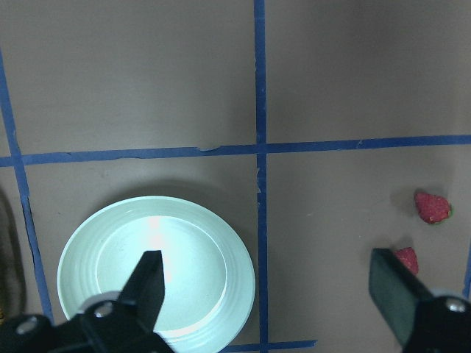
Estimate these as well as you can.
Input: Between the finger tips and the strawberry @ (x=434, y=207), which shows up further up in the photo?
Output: The strawberry @ (x=434, y=207).
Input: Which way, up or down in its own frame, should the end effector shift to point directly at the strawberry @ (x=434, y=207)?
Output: Down.
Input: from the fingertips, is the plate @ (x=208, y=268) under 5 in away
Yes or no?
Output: No.
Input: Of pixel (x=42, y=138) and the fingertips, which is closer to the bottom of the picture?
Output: The fingertips.
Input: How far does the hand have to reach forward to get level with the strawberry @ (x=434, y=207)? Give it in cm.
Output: 18.6 cm.
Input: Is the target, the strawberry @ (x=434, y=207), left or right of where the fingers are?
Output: Right.
